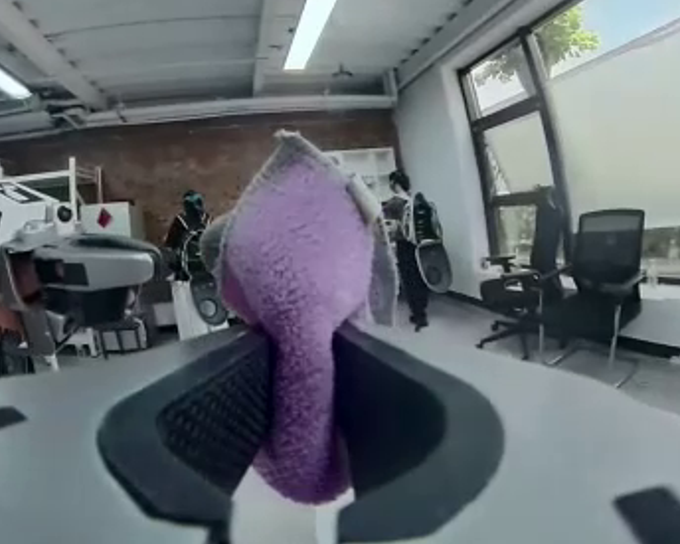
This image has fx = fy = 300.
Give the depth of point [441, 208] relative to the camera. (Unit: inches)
approximately 136.1 in

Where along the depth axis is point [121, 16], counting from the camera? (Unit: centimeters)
approximately 133.9 cm

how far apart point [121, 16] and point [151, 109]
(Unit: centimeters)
approximately 129.5 cm

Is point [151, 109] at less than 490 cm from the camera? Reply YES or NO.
YES

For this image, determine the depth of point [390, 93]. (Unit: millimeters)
approximately 3397 mm

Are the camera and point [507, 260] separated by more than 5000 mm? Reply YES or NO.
NO

